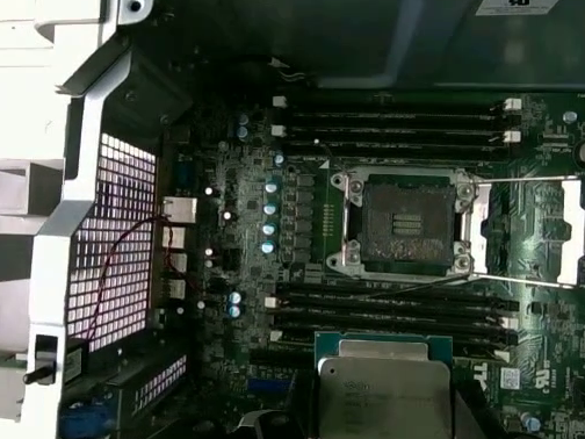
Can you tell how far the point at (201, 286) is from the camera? 301 mm
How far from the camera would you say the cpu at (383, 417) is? 141 mm
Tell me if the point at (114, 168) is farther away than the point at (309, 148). no
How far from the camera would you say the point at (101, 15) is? 176 mm
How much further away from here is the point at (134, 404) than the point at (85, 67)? 40 mm
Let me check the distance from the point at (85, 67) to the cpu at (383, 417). 170 mm
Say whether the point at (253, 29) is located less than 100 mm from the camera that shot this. no
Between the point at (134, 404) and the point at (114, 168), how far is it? 117 mm
